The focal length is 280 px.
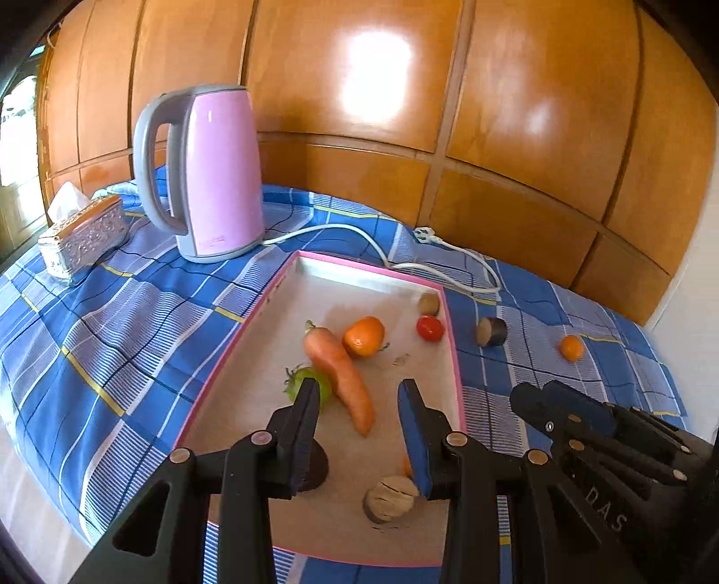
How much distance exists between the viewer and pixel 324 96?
0.368 m

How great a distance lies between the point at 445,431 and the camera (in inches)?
3.21

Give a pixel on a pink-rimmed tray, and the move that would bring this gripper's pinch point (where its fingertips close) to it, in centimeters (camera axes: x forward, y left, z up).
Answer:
(225, 355), offset (6.4, 10.1, 0.2)

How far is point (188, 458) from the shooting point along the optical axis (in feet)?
0.203

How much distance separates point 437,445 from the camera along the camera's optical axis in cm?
7.5

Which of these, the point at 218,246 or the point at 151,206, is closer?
the point at 151,206

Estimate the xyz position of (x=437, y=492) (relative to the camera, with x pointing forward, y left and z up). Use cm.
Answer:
(6.2, -2.2, -5.0)

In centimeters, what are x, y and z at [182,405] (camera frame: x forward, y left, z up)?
(18.1, 14.1, -7.5)

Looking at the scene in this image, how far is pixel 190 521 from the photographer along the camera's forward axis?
45 millimetres

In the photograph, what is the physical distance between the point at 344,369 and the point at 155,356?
0.597 feet

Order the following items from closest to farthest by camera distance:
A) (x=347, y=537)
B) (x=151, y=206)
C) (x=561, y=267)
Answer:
(x=347, y=537) → (x=151, y=206) → (x=561, y=267)

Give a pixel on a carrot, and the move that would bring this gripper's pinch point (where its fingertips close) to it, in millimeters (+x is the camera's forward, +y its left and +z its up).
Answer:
(342, 373), offset (82, 11, -13)

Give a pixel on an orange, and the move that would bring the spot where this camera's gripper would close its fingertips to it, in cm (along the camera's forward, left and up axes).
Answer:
(365, 336), offset (10.6, -0.8, 1.5)

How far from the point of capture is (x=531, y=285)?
42.3cm

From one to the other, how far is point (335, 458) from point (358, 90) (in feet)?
1.675

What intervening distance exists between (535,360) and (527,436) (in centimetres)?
12.3

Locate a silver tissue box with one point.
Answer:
[83,234]

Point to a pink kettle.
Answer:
(216, 175)

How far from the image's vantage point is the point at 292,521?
13.6 cm

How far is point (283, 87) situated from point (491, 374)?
1.827 ft

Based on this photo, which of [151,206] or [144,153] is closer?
[144,153]

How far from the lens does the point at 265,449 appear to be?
70 millimetres
